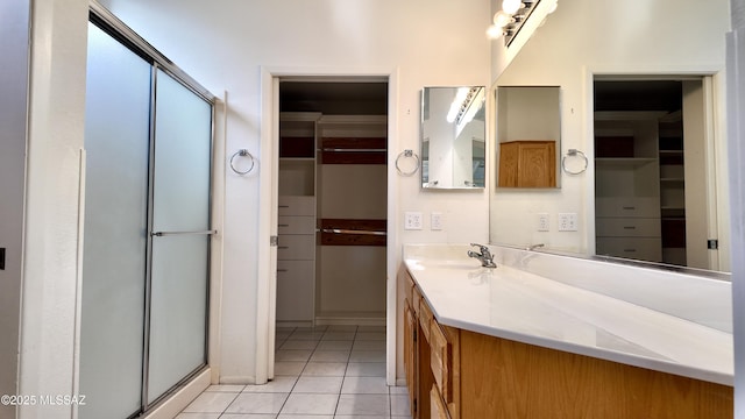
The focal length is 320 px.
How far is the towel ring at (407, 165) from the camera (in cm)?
206.1
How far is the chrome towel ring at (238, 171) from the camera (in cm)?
208.2
